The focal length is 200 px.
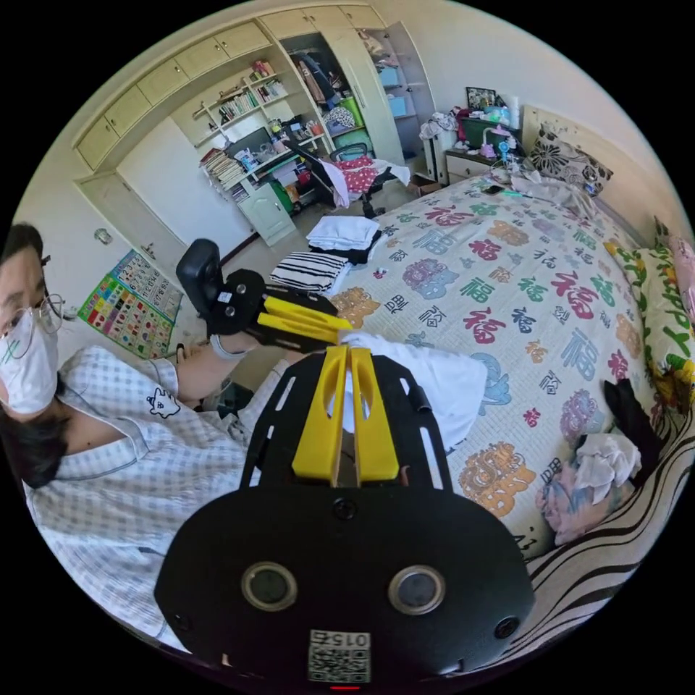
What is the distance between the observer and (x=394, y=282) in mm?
623

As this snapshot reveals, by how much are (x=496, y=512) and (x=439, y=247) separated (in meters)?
0.794

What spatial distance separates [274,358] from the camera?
130.1cm

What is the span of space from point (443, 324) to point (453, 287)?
141mm

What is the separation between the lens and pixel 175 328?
1192 mm

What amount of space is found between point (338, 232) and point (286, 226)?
163.9 cm

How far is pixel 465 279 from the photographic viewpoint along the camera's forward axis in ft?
1.778

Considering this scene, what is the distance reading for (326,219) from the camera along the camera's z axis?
2.295 feet

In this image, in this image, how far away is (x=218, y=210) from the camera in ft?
5.539

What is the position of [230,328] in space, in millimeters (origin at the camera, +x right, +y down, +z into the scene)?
(-116, -24, 177)

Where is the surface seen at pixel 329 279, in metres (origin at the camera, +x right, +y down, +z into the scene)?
(-0.073, -0.253, 0.665)

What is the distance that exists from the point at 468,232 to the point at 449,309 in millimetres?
389

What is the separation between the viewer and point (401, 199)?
1.627 m

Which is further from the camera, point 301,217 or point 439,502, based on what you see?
point 301,217

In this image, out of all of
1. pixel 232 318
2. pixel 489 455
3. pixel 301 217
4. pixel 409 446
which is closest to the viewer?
pixel 409 446

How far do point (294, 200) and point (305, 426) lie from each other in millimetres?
2551

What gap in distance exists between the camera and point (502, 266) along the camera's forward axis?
1.691ft

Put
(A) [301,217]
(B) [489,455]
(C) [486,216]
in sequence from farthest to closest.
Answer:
(A) [301,217], (C) [486,216], (B) [489,455]

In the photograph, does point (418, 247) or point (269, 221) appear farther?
point (269, 221)

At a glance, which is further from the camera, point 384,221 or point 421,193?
point 421,193

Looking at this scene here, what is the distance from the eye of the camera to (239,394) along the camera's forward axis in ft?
3.423

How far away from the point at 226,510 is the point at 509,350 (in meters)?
0.569

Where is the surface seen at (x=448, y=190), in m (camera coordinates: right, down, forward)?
(0.525, -0.873, 0.809)
